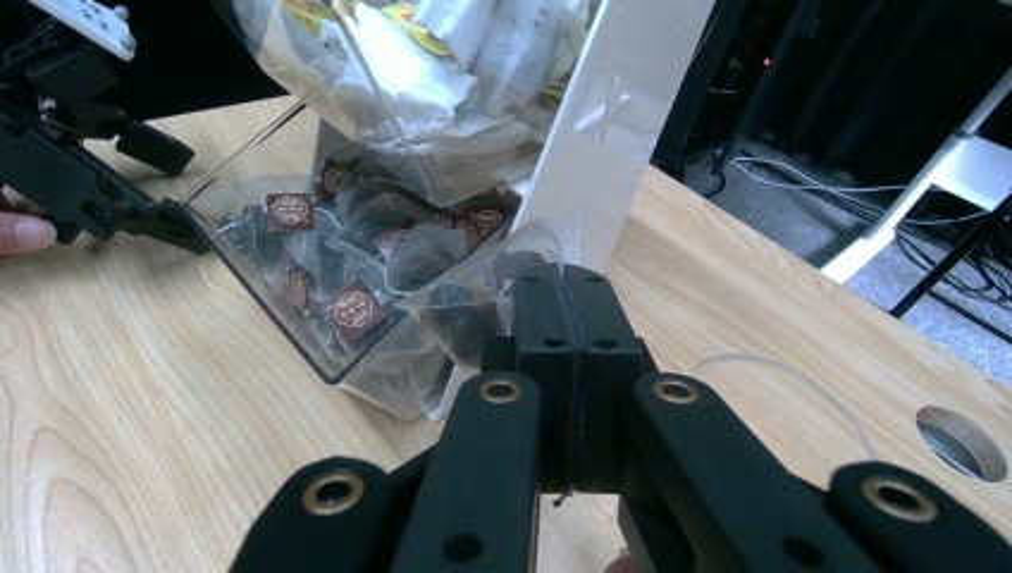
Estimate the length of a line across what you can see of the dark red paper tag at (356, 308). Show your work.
Physical size ≈ 1.9 cm
Endpoints: (333, 326), (371, 298)
Apparent size = √((371 - 333)² + (326 - 298)²) = 47 px
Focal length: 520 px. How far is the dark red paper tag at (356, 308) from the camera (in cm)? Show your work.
Distance = focal length × physical size / apparent size = 520 × 1.9 / 47 = 21.0 cm
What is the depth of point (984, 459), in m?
0.316
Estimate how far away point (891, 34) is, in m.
1.596
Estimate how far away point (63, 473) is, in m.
0.217
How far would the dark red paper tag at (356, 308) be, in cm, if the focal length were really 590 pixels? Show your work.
Distance = focal length × physical size / apparent size = 590 × 1.9 / 47 = 23.9 cm
